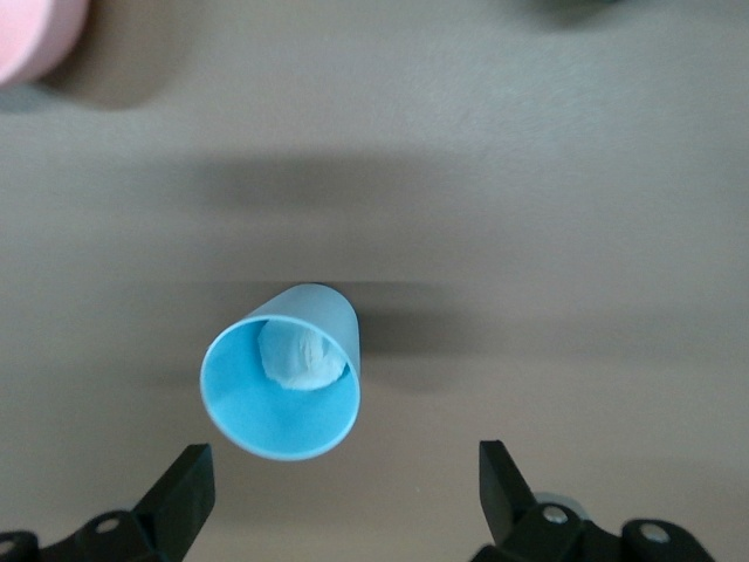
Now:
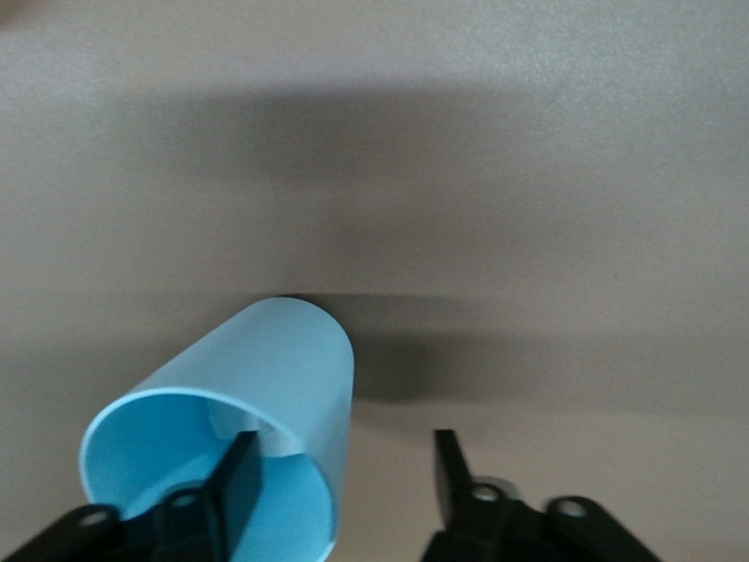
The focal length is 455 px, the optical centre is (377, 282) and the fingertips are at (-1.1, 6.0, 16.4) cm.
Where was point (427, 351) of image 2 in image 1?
[408, 320]
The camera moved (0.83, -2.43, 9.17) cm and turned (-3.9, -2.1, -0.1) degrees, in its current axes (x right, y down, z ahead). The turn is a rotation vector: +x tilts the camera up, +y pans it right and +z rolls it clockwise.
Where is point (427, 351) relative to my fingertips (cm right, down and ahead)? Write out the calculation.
Match in image 1: (408, 320)
Lens distortion: small
Without the rotation = (408, 320) rotated by (3.9, 2.1, 0.1) degrees = (425, 289)
Shift in y = 289 − 351 = -62 px
Pixels from centre = 289 − 282 = 7 px
Depth = (focal length × move down − pixels from centre × move ahead) ÷ shift = (455 × (-2.43) − 7 × 9.17) ÷ (-62) = (-1105.65 − 64.19) ÷ (-62) = -1169.84 ÷ (-62) = 18.9 cm
Right of the camera = (x − centre x) × depth ÷ focal length = (427 − 377) × 18.9 ÷ 455 = 2.1 cm
Down from the camera = (y − centre y) × depth ÷ focal length = (351 − 282) × 18.9 ÷ 455 = 2.9 cm
Offset = (right, down, depth) − fingertips = (2.1, 2.9, 18.9) − (-1.1, 6.0, 16.4) = (3.2, -3.1, 2.5) cm
Is that point where the fingertips would close? no
